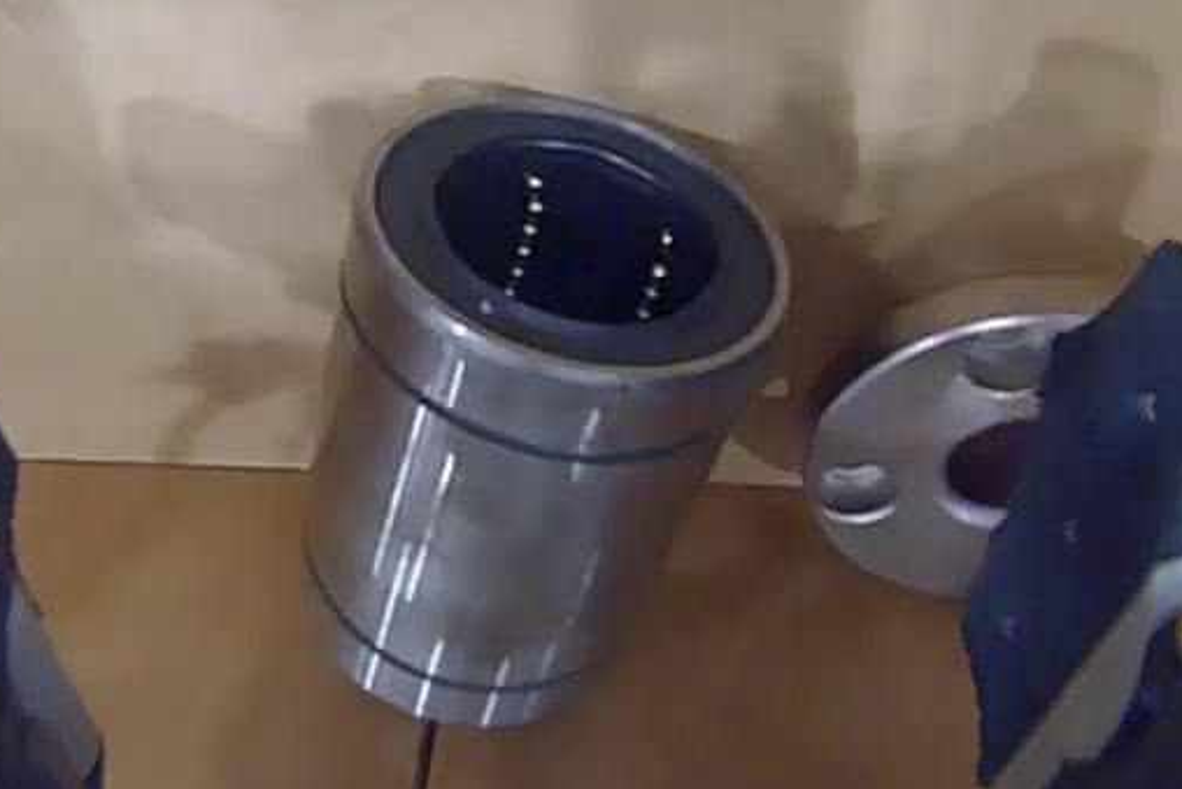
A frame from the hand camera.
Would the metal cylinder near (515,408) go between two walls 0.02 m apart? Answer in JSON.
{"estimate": false}
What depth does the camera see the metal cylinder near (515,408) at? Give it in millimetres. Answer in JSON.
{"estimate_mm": 113}
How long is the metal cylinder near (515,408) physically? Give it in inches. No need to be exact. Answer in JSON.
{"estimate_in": 3}
